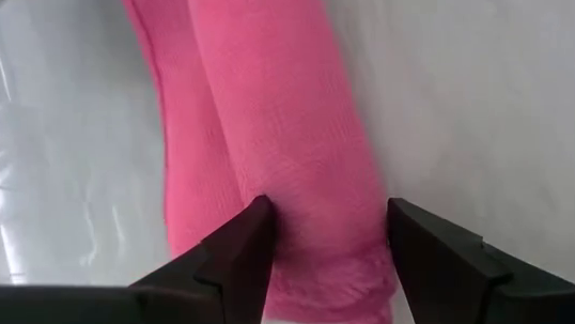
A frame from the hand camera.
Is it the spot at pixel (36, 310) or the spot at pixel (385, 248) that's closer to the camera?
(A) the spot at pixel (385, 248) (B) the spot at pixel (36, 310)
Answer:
B
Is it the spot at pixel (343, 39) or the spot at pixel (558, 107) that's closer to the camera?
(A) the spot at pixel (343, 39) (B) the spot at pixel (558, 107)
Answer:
B
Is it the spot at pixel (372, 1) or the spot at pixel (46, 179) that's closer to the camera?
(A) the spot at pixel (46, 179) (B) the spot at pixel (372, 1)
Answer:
B
